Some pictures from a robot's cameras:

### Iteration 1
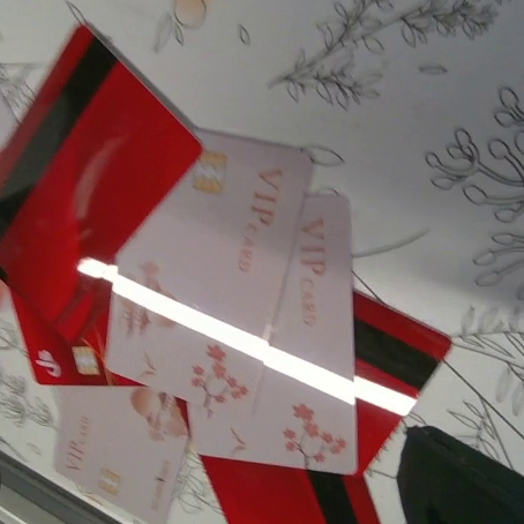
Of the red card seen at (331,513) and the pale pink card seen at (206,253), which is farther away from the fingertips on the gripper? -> red card

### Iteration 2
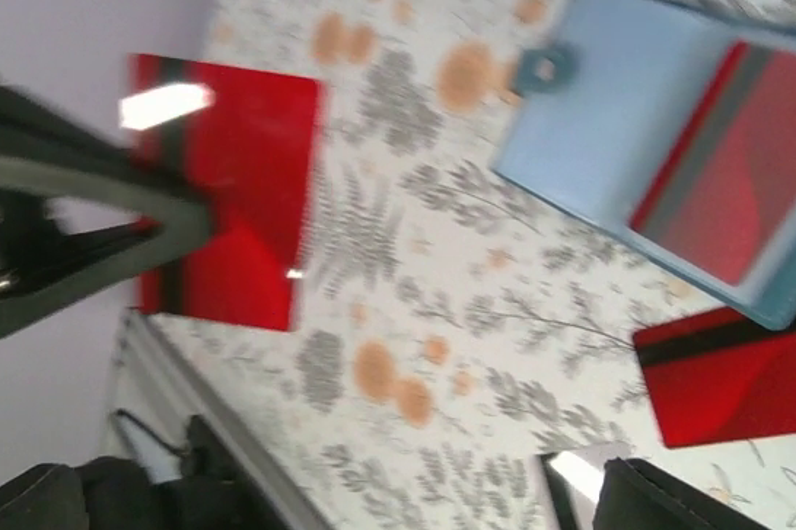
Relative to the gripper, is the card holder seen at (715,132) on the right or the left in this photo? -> right
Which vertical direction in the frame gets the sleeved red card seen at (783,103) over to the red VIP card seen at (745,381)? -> down
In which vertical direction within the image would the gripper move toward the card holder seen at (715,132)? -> up
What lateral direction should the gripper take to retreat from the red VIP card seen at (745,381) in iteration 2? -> left
